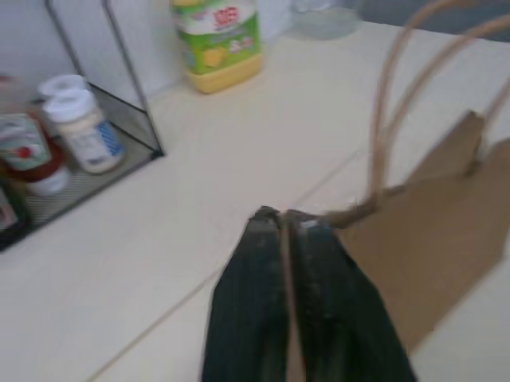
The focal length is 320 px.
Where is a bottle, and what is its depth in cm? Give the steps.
Pixel: (220, 45)
Opposite edges: (179, 48), (259, 37)
Apparent size = sqrt((259 - 179)^2 + (48 - 37)^2) = 81 px
True size ≈ 13.9 cm
Distance from the camera = focal length * true size / apparent size = 320 * 13.9 / 81 = 54.9 cm
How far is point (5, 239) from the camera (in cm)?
34.1
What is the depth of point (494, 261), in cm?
25.9
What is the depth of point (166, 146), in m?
0.462
